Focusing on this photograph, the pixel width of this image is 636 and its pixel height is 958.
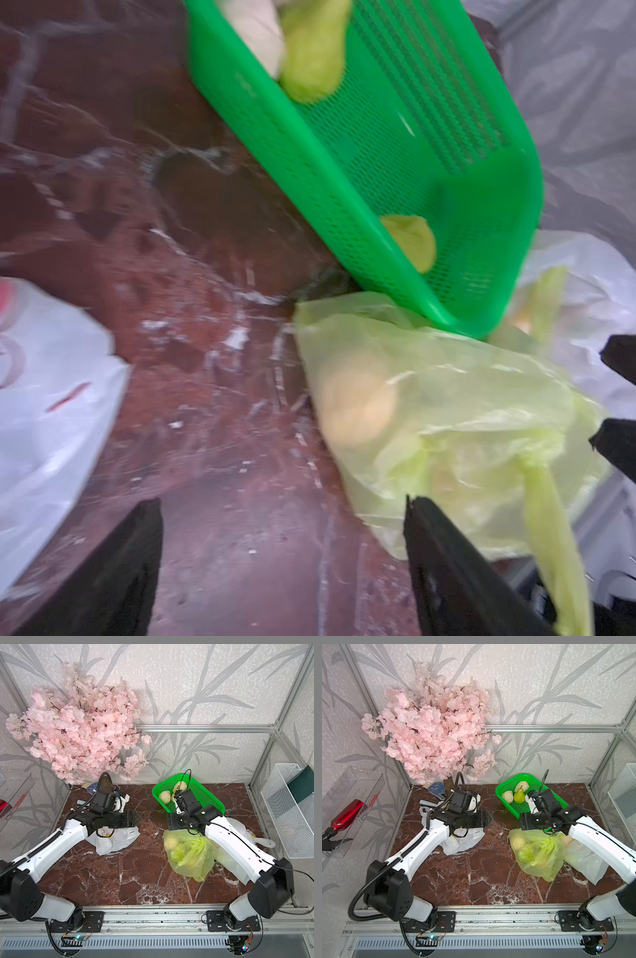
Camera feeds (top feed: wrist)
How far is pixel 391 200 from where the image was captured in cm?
41.6

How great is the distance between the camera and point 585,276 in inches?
14.84

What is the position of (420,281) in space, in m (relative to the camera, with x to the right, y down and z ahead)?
(0.078, -0.026, 0.286)

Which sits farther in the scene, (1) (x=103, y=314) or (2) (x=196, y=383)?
(2) (x=196, y=383)

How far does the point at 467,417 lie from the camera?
0.27 metres

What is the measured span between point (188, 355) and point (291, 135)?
0.549ft

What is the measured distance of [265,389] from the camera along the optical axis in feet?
1.00

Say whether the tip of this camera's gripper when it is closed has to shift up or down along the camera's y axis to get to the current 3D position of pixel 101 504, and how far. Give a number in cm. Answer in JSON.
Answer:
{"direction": "down", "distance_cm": 6.6}

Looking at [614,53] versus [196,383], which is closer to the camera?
[196,383]

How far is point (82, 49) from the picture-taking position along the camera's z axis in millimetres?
251

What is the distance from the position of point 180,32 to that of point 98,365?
10.83 inches

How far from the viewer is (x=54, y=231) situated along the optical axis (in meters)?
0.23

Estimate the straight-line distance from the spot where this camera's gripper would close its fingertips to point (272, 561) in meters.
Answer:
0.24

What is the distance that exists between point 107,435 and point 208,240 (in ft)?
0.52

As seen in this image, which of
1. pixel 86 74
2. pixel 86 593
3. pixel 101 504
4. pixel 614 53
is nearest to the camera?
pixel 86 593

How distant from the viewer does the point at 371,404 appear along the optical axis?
0.908ft

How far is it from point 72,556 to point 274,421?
0.16 m

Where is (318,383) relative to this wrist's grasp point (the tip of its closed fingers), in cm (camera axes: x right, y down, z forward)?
(0.8, 0.0, 19.6)

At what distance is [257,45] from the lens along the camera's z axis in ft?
0.88

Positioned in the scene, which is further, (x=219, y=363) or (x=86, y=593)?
(x=219, y=363)

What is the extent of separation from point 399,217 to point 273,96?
167mm

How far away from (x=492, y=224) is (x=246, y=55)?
31.8cm

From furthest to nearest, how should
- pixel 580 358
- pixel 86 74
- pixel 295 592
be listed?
pixel 580 358 > pixel 295 592 > pixel 86 74

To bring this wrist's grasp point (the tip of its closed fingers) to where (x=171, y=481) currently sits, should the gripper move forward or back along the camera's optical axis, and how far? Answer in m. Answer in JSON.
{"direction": "forward", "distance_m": 0.156}

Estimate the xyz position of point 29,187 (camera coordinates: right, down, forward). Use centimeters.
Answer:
(-19.5, -8.3, 22.2)

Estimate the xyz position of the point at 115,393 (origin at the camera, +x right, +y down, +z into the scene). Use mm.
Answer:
(-137, 48, 229)

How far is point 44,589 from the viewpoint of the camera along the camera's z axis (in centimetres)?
20.3
